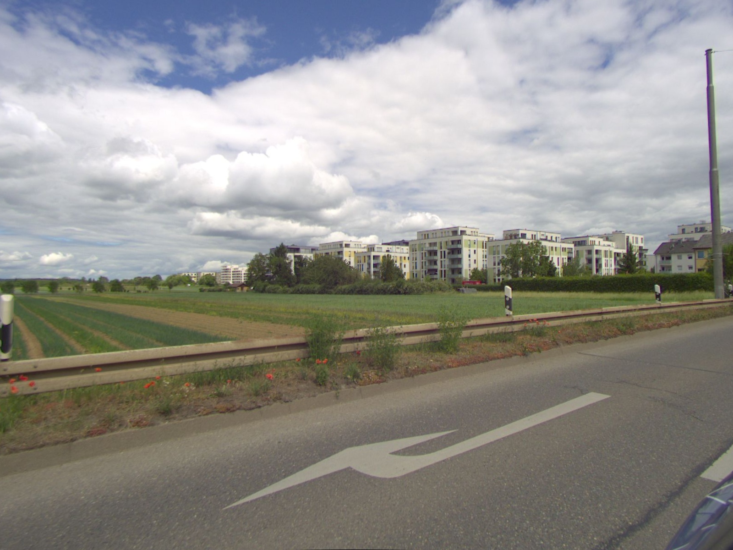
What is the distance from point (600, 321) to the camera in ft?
36.1

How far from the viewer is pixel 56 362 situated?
48.8 feet

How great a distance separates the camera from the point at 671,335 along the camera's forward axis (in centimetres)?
1143

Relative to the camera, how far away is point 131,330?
83.1 ft

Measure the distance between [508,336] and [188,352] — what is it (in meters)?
14.8

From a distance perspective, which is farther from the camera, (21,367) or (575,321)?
(21,367)

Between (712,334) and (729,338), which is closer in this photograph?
(729,338)

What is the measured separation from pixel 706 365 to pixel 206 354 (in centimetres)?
1368

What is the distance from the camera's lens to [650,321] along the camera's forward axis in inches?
471

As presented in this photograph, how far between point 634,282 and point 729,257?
204 feet

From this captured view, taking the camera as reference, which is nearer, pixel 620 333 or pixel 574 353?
pixel 574 353

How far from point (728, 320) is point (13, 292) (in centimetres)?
1901

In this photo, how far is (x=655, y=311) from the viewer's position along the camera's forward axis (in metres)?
13.4

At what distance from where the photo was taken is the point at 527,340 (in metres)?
8.51

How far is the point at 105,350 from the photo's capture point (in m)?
17.4

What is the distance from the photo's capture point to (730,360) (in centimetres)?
813

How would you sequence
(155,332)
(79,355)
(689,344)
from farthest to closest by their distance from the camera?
(155,332) → (79,355) → (689,344)

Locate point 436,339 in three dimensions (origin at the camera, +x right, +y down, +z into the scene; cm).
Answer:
(115, 104, 761)

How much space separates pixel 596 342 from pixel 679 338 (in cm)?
274

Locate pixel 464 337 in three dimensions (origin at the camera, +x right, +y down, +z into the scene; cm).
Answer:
(174, 107, 818)

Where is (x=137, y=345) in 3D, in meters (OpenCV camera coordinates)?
(-10.07, 2.99, 19.72)

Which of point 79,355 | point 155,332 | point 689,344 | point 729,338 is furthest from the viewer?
point 155,332

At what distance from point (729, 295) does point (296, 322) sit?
23788mm
